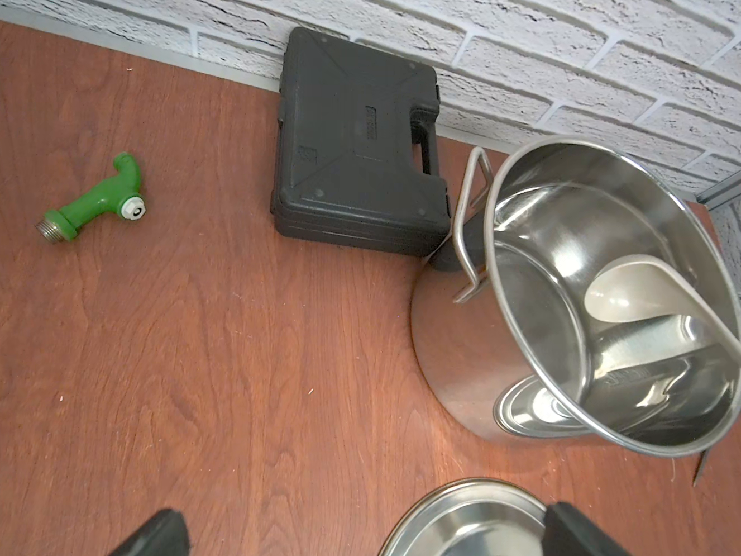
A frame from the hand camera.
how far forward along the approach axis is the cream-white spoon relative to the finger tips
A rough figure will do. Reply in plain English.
I'd say 25 cm.
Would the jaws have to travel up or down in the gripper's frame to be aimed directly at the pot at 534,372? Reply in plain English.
In the gripper frame, the vertical direction toward the pot at 534,372 is down.
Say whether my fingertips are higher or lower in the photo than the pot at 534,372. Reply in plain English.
In the photo, the fingertips appear lower than the pot at 534,372.
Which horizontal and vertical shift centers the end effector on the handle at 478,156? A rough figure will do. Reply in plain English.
9 cm to the right and 5 cm up in the gripper frame.
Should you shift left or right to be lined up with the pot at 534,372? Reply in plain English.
Easy: right.
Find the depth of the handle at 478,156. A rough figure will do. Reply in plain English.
Maybe 29 cm.
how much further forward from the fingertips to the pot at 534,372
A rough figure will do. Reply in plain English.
14 cm from the fingertips.
